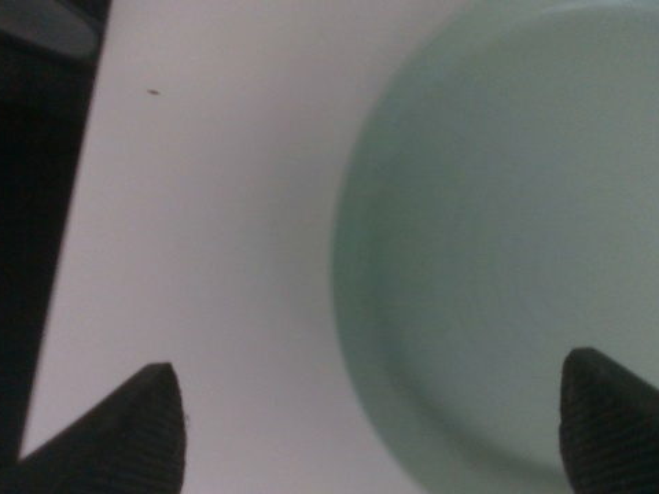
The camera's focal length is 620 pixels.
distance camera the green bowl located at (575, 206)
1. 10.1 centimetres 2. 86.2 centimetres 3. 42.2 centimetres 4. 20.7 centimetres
4.

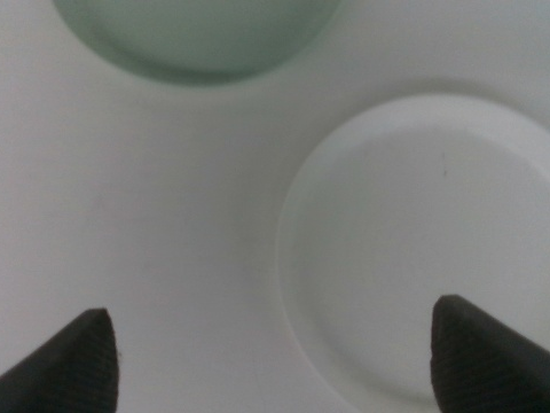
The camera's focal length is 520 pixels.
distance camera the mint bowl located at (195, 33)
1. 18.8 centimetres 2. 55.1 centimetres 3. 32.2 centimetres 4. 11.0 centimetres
3.

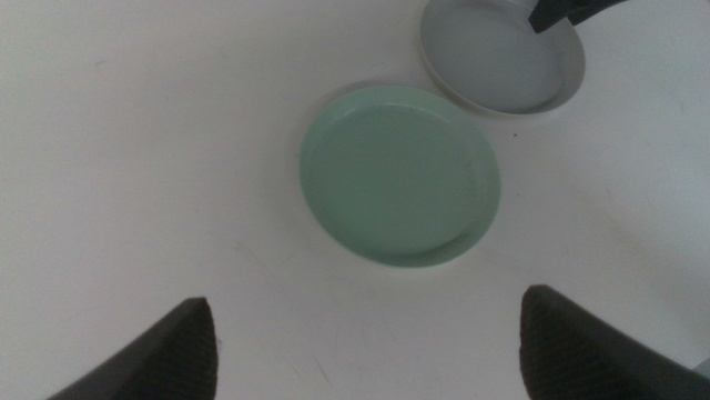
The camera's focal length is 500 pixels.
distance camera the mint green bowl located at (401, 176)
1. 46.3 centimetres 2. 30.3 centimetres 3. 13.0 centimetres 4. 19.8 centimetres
1.

